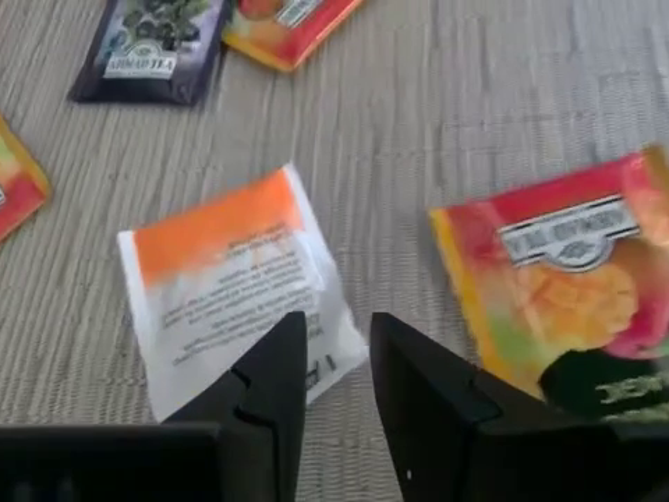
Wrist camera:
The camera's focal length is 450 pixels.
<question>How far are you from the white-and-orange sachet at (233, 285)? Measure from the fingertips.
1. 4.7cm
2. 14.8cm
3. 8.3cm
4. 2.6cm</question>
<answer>1.</answer>
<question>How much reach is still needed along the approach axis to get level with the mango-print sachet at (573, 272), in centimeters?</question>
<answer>1.5cm.</answer>
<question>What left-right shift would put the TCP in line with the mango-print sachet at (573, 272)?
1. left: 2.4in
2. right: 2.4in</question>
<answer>2.</answer>
